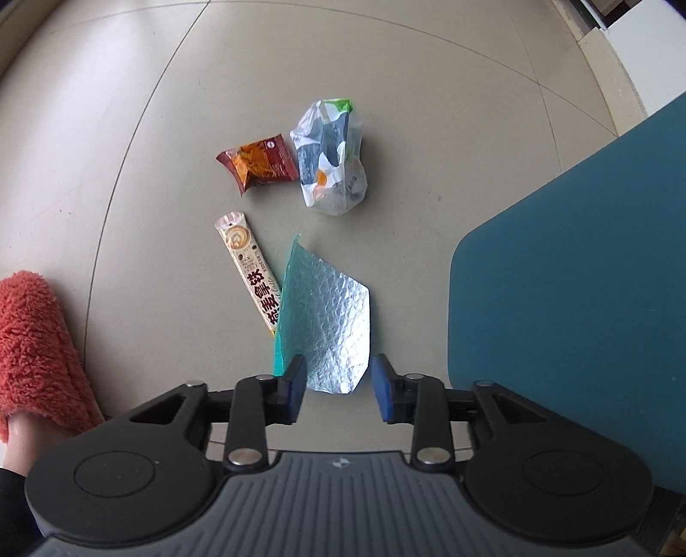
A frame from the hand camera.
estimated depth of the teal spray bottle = not in this picture
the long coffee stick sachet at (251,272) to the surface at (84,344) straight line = 20.5 centimeters
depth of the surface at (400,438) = 30.5 centimeters
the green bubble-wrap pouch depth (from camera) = 29.0 centimeters
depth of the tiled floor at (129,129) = 29.2 centimeters
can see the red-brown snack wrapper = YES
